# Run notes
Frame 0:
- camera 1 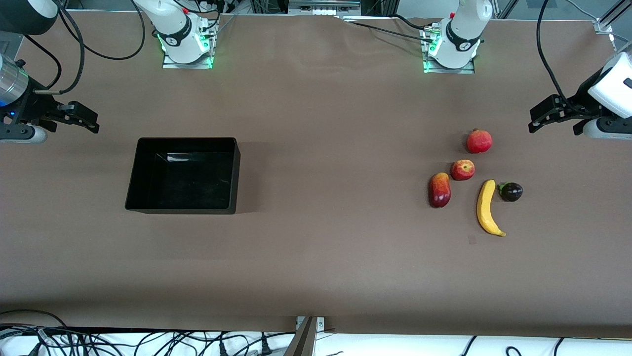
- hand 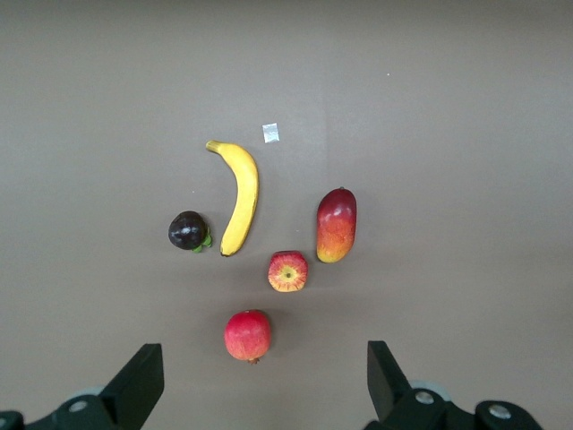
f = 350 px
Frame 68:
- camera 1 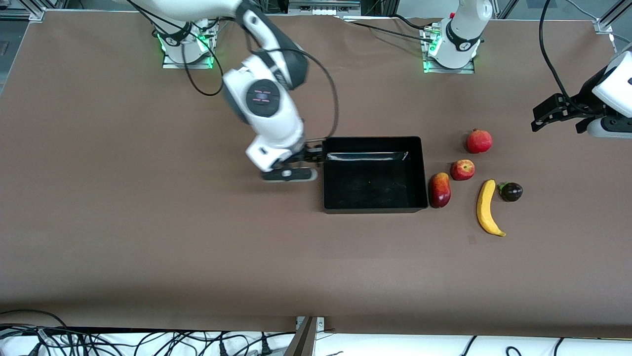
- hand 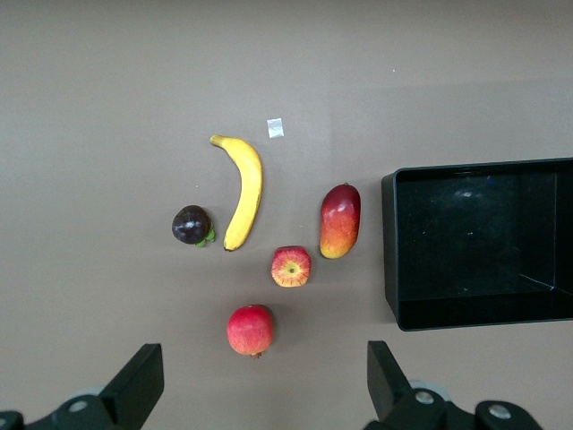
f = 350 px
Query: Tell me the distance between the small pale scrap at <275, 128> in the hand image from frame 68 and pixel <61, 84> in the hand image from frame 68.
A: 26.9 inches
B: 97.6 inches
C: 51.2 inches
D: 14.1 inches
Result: D
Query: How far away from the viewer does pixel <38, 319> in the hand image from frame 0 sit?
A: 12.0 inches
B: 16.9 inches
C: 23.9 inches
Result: C
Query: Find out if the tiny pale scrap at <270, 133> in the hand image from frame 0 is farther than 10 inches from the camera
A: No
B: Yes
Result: B
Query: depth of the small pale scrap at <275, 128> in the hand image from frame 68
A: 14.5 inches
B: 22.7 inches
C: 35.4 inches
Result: B
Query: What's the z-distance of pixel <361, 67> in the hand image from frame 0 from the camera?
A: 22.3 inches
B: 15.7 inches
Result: A
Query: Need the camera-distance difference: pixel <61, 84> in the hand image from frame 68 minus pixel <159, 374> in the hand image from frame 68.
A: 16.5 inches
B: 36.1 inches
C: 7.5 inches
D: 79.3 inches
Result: A
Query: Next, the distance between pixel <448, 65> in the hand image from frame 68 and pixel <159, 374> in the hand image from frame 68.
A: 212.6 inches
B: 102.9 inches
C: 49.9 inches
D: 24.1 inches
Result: D
